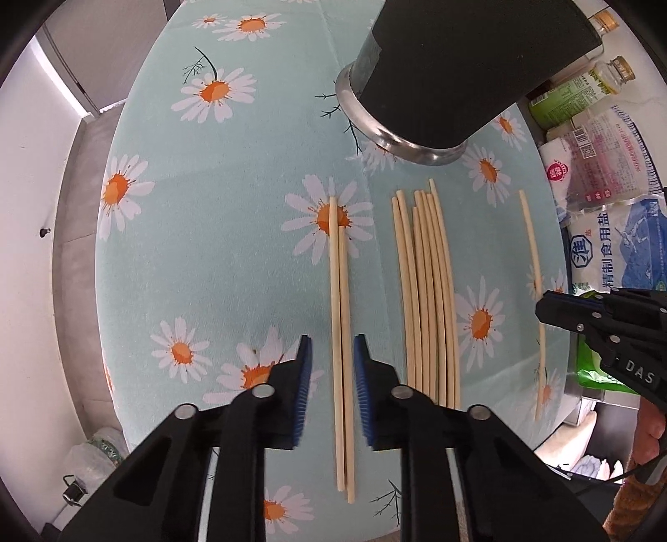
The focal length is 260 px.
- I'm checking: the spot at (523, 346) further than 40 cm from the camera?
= no
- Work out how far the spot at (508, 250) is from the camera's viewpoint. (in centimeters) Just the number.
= 18.3
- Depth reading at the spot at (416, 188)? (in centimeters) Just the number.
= 16.4
